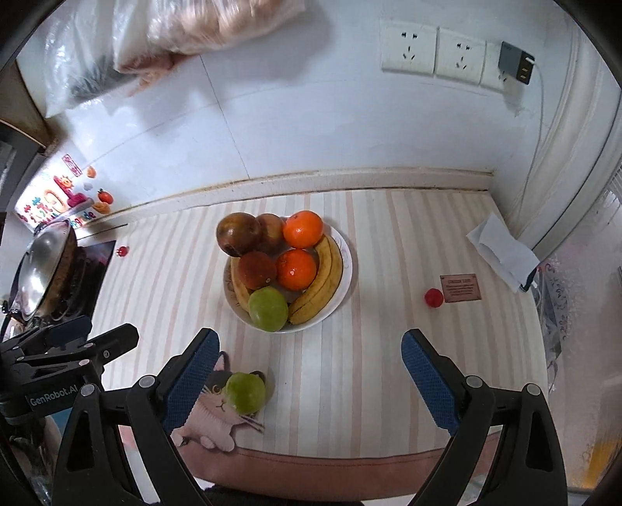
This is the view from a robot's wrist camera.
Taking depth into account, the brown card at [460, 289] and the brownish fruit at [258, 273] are 321 mm apart.
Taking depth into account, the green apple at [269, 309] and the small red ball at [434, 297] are 240 mm apart.
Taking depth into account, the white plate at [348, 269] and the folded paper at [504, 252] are 303 mm apart.
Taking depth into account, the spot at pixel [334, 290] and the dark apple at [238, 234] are 157 mm apart.
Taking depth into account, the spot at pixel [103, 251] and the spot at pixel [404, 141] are 826 mm apart.
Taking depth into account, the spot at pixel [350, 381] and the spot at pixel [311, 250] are 212 mm apart.
